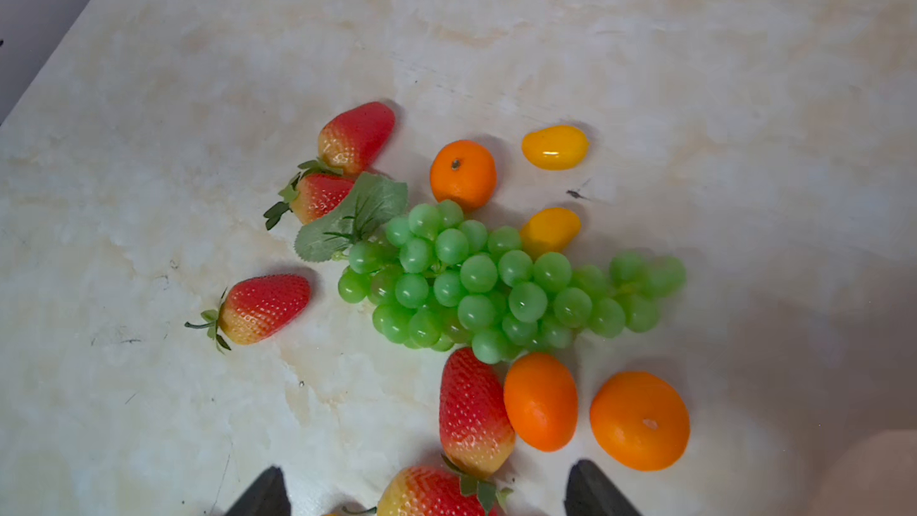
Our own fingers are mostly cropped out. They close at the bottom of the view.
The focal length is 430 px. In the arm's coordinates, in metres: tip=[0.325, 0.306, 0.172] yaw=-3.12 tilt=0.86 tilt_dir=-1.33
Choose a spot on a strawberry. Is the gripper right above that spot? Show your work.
Strawberry: at (438, 513)
Spot straight below the gripper: (496, 457)
Offset right in the image ≈ -0.030 m
Offset up in the image ≈ -0.024 m
Image right, in the arm's axes = (cos(yaw), sin(yaw)) = (cos(-3.12), sin(-3.12)) = (-1.000, -0.022)
Image up, in the arm's axes = (-sin(yaw), cos(yaw)) = (0.022, -1.000)
Move = offset right × image right + offset up × image up = -0.030 × (-1.000, -0.022) + (-0.024) × (0.022, -1.000) = (0.029, 0.025) m
Target = tip + move = (0.325, 0.306) + (0.029, 0.025) = (0.354, 0.331) m
Length of the move = √(0.029² + 0.025²) = 0.038 m
Lined up (within 0.02 m)? 0.038 ≥ 0.02, so no
